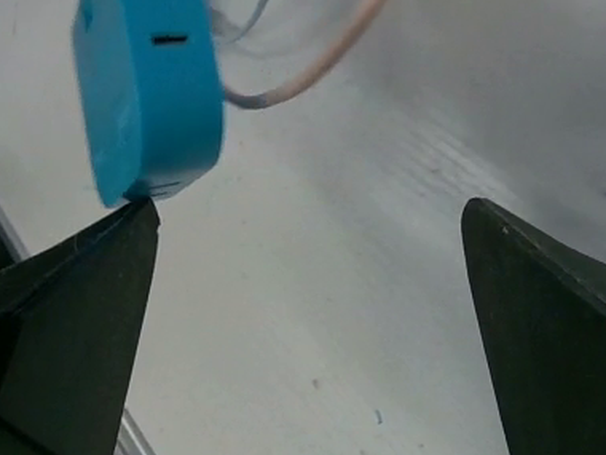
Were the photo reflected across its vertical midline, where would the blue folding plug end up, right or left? Right
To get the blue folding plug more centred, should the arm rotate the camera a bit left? Yes
